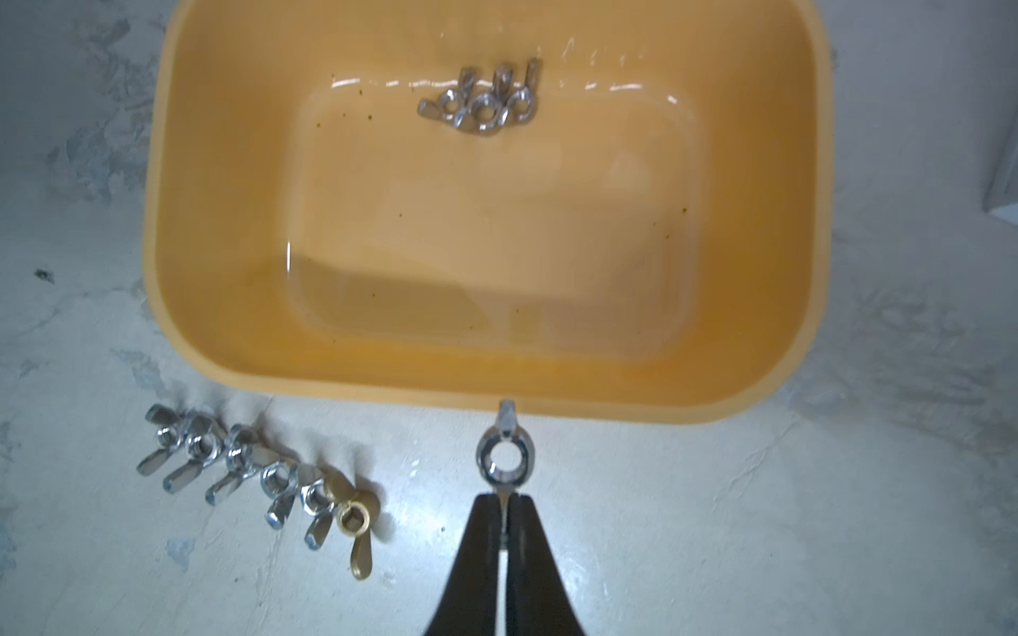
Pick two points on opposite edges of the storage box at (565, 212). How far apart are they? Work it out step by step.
Physical span ≈ 25.1 cm
Edges: (146, 212), (831, 212)
Span in the image = 831 - 146 = 685 px
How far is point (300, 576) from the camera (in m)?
0.194
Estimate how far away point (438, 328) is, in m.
0.193
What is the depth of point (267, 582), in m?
0.195
